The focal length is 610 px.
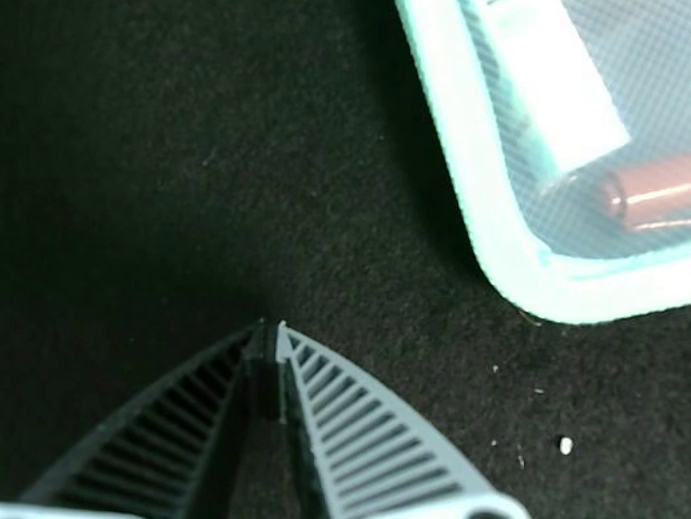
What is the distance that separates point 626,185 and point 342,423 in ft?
0.276

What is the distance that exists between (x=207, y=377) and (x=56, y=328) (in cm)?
4.8

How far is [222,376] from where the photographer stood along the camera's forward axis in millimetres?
112

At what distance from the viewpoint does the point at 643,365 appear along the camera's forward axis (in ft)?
0.457

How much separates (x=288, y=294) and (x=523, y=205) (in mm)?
56

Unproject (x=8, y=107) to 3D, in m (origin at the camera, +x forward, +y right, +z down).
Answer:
(0.136, -0.077, -0.035)

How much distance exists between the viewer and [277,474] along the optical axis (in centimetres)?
13.9

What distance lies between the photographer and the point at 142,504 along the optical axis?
0.084 meters

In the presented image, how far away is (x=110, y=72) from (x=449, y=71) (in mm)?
76

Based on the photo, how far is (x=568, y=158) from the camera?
0.136 m

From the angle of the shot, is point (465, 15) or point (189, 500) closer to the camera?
point (189, 500)

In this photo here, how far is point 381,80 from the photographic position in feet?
0.453

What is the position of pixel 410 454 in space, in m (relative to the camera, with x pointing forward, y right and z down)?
(0.090, 0.009, 0.028)

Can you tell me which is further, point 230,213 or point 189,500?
point 230,213

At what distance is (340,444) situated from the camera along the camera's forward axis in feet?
0.304

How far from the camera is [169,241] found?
136 millimetres

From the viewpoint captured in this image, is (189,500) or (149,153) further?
(149,153)

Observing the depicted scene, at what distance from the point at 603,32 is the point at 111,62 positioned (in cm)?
11.0

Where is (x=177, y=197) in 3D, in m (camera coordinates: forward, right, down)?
(0.136, -0.038, -0.014)

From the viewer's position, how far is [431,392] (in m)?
0.138

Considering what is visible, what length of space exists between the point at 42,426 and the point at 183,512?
7.0cm
